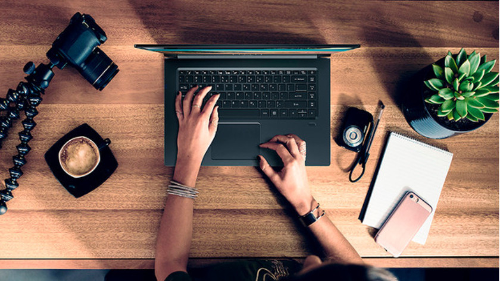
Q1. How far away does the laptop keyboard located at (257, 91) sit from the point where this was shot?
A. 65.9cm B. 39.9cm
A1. A

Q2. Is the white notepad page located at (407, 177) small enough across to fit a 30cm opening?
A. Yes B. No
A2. A

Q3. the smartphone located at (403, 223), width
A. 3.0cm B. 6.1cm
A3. B

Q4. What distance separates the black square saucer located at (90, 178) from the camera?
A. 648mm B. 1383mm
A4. A

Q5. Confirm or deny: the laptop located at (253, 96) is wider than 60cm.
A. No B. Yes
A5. A

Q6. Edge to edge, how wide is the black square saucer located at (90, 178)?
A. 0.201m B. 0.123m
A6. B

